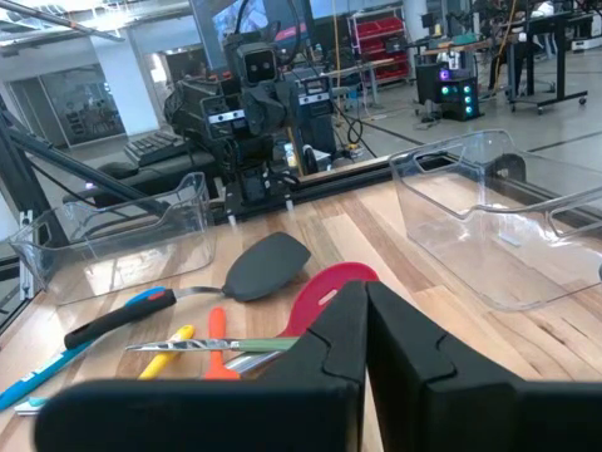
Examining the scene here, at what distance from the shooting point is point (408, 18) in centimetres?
484.2

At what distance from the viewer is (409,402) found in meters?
0.063

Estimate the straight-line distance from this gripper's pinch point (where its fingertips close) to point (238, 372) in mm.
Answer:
284

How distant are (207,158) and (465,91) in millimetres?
4102

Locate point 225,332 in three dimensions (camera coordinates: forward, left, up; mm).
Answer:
(439, 80, -113)

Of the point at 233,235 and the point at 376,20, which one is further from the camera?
the point at 376,20

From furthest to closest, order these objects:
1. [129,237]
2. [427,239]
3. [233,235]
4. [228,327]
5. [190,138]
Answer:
[190,138] > [233,235] > [129,237] > [427,239] > [228,327]

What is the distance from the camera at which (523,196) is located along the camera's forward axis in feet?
1.808

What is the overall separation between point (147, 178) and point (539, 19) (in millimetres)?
4215

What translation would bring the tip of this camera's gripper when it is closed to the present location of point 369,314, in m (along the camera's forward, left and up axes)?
(-0.024, 0.003, 0.000)

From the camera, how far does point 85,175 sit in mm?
708

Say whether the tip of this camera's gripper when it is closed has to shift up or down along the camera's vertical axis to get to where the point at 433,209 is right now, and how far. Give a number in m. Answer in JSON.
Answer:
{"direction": "up", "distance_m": 0.037}

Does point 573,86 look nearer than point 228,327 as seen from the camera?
No

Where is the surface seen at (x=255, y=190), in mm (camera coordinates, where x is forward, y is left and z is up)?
(751, 82, 65)

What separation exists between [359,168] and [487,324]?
52.3 centimetres

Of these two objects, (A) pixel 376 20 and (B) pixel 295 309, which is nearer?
(B) pixel 295 309

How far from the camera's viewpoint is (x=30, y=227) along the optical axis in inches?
24.95

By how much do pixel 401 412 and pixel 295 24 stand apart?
3.152 feet

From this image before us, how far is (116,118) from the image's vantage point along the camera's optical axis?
14.434ft

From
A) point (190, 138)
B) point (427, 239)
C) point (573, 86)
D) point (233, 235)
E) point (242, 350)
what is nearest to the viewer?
point (242, 350)

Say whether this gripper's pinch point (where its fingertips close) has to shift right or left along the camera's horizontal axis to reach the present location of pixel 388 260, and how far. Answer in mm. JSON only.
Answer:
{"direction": "right", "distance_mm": 91}

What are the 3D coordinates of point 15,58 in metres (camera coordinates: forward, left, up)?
(4.026, 2.703, 1.592)

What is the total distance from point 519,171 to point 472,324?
0.344 metres

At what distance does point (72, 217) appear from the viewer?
72.4 centimetres

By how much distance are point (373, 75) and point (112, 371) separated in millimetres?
5012

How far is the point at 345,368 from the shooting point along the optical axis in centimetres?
6.0

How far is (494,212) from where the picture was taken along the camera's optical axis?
1.062ft
